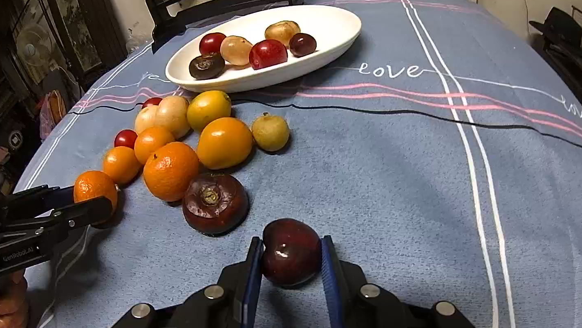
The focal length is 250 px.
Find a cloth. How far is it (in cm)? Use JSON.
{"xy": [460, 159], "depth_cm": 14.5}
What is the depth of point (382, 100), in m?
0.197
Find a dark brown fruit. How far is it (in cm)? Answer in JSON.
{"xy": [216, 204], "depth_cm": 14.6}
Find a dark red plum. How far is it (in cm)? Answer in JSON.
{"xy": [291, 252], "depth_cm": 10.9}
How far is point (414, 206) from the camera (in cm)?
13.5
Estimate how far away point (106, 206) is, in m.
0.155
